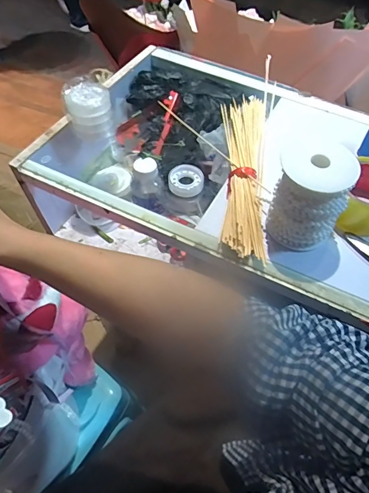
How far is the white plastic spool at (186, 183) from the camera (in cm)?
55.2
